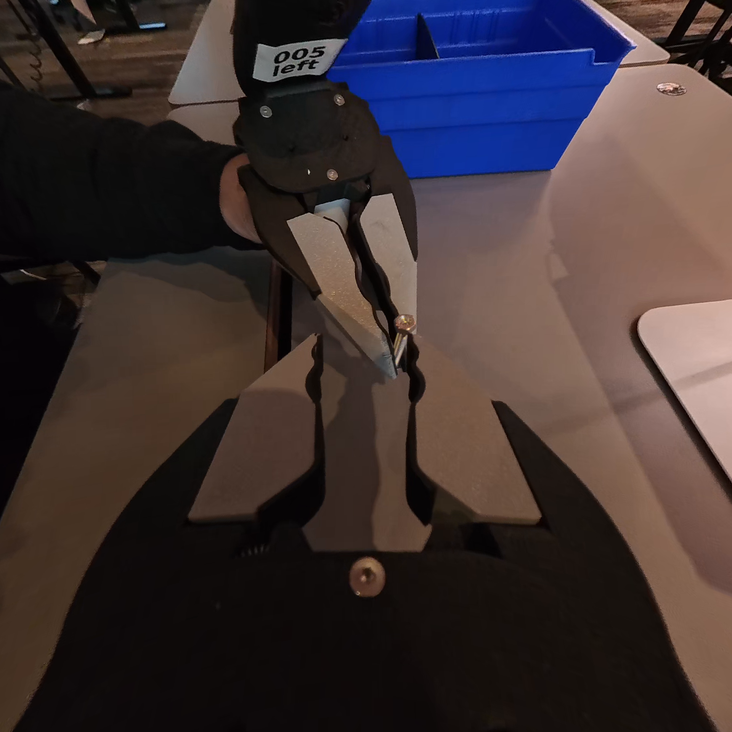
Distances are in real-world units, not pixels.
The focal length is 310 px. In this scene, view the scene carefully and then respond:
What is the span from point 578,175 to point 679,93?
0.849 ft

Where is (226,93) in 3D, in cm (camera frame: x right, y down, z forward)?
(-20.7, -40.4, 45.5)

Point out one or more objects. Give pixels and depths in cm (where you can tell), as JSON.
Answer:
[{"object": "black sleeve", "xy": [99, 178], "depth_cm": 23.5}, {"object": "blue divided bin", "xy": [475, 99], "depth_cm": 27.1}, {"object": "bolt", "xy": [400, 346]}, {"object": "grey table", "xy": [515, 257], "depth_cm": 28.2}]

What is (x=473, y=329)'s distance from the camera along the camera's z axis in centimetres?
24.6

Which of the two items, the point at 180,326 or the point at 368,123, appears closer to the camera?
the point at 368,123

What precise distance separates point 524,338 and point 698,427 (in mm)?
119

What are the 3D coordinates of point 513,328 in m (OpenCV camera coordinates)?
(0.118, -0.030, 0.246)

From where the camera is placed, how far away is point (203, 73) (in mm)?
490

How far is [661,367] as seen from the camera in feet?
0.727

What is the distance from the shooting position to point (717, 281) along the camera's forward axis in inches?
10.28

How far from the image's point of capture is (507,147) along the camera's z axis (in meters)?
0.315

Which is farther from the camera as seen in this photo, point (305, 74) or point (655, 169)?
point (655, 169)

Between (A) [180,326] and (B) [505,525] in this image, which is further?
(A) [180,326]

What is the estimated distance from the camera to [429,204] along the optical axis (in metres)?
0.322

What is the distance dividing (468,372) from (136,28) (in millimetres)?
4489

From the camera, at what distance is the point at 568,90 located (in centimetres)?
27.0

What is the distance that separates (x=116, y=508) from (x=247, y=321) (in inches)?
6.01

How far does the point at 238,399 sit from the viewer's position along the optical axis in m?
0.093
